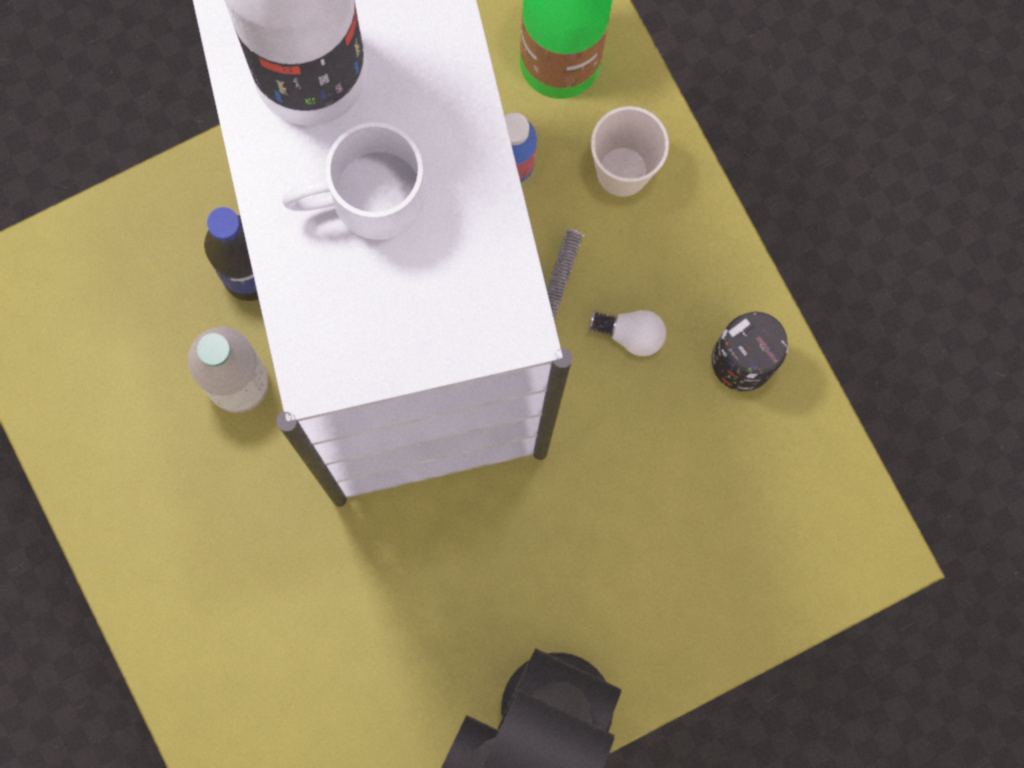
[request] Which one is less deep in the scene, the mug at (x=368, y=182) or the bulb at (x=632, y=330)?
Options: the bulb | the mug
[reply] the mug
[request] Checking: how far is the bottle at (x=230, y=253) from my camera right now?
Options: 1.10 meters | 2.01 meters | 0.60 meters | 3.66 meters
[reply] 2.01 meters
[request] How far back from the lens is the jar at (x=749, y=351)?
Options: 0.49 meters | 1.00 meters | 2.06 meters
[reply] 2.06 meters
[request] Check which of the point at (x=417, y=166) and the point at (x=580, y=65) is farther from the camera.
Options: the point at (x=417, y=166) | the point at (x=580, y=65)
[reply] the point at (x=580, y=65)
[request] At what distance from the camera does the point at (x=582, y=291) appear?
Options: 9.08 meters | 1.07 meters | 2.18 meters | 4.45 meters
[reply] 2.18 meters
[request] between the point at (x=571, y=397) and the point at (x=398, y=380) which is further from camera
Options: the point at (x=398, y=380) | the point at (x=571, y=397)
[reply] the point at (x=571, y=397)
[request] Could you tell me how far apart the mug at (x=368, y=182) and the bulb at (x=632, y=330) really are?
Options: 0.60 meters | 0.32 meters
[reply] 0.60 meters
[request] Tell me how far into the scene the point at (x=527, y=443) sits, measured from the camera.
Options: 2.14 meters | 1.28 meters
[reply] 2.14 meters
